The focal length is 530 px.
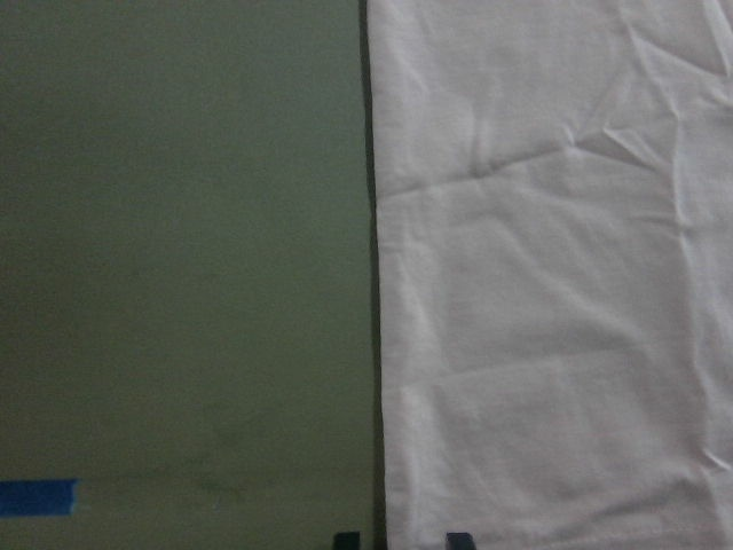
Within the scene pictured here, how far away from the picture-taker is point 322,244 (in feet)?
0.55

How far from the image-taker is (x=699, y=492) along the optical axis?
0.575 feet

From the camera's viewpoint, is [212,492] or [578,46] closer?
[212,492]

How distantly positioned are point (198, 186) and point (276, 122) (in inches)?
1.25

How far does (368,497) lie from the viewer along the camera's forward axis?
0.16 metres

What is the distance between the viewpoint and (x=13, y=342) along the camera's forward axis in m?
0.15

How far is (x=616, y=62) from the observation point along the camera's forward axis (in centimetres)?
18.3

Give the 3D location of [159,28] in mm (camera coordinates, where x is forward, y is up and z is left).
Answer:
(167, 79, 65)

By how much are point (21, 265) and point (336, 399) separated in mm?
102

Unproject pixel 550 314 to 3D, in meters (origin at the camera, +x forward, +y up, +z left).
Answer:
(0.174, -0.012, -0.060)

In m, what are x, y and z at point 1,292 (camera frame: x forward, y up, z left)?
(0.156, -0.004, 0.107)

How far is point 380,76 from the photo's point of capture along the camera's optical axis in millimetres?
174

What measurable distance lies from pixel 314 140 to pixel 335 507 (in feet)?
0.37

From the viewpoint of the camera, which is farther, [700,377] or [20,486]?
[700,377]

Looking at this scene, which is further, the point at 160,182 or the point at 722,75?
the point at 722,75

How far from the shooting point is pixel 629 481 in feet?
0.57

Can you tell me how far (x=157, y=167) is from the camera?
6.45 inches

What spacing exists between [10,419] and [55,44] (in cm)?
11.4

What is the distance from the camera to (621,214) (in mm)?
179

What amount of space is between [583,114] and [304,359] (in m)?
0.12
